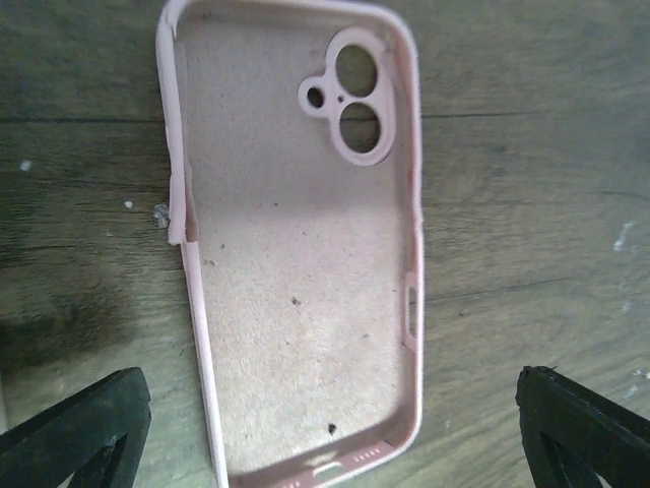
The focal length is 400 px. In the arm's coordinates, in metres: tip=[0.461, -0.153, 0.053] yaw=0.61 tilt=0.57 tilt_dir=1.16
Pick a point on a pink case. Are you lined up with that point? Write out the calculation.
Pink case: at (297, 228)
Going straight down, the gripper lands at: (277, 342)
Gap right in the image ≈ 0.007 m
Gap up in the image ≈ 0.036 m
Image right, in the arm's axes = (cos(yaw), sin(yaw)) = (cos(0.61), sin(0.61)) = (0.820, 0.573)
Image up, in the arm's axes = (-sin(yaw), cos(yaw)) = (-0.573, 0.820)
Move = gap right × image right + gap up × image up = 0.007 × (0.820, 0.573) + 0.036 × (-0.573, 0.820) = (-0.015, 0.034) m
Goal = tip + move = (0.461, -0.153) + (-0.015, 0.034) = (0.446, -0.119) m
Distance to move = √((-0.015)² + 0.034²) = 0.037 m
Lined up (within 0.02 m)? 0.037 ≥ 0.02, so no
